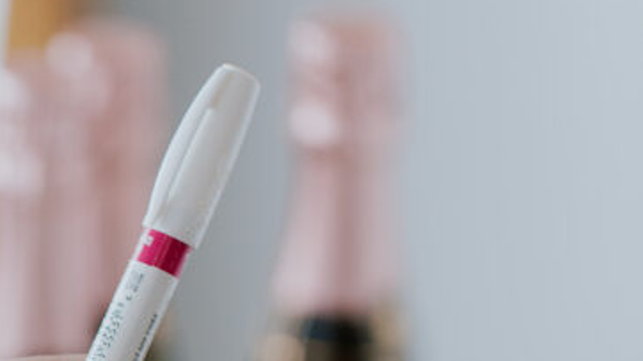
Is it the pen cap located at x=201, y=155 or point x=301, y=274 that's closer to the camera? The pen cap located at x=201, y=155 is closer.
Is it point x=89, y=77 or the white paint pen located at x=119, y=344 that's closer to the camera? The white paint pen located at x=119, y=344 is closer.
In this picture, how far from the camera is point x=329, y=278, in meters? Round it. The camera is 0.93m from point x=329, y=278.
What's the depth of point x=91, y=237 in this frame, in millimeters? I'd say 932mm.
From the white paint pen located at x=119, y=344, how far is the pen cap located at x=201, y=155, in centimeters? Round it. Roughly 4cm in a straight line.
